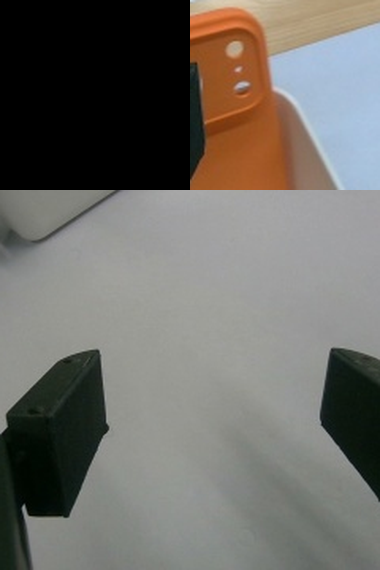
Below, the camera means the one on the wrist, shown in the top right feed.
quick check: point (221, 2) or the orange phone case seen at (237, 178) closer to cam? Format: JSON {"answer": "orange phone case seen at (237, 178)"}
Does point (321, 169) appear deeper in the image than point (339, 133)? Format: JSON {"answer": false}
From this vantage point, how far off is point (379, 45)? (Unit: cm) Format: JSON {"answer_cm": 35.3}
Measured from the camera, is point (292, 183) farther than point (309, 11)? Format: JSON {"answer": false}
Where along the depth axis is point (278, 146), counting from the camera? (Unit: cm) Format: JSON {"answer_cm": 20.8}
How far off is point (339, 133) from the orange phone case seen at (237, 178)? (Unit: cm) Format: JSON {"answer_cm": 11.7}
